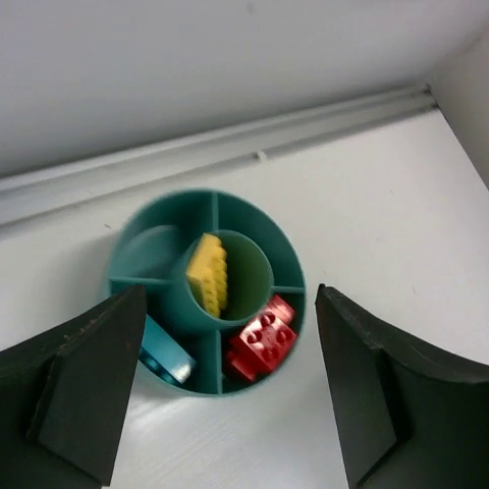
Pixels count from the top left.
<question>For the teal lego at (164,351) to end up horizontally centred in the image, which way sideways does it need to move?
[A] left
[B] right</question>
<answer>[B] right</answer>
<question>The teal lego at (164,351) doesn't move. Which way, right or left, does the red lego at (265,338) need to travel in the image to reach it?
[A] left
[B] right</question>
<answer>[A] left</answer>
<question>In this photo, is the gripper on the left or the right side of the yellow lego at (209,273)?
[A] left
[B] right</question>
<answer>[B] right</answer>
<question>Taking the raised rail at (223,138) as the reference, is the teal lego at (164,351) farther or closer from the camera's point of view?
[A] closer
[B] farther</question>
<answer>[A] closer</answer>
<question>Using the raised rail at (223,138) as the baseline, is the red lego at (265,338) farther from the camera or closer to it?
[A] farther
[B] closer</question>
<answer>[B] closer</answer>
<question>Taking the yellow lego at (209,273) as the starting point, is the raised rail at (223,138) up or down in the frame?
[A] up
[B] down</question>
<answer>[A] up</answer>
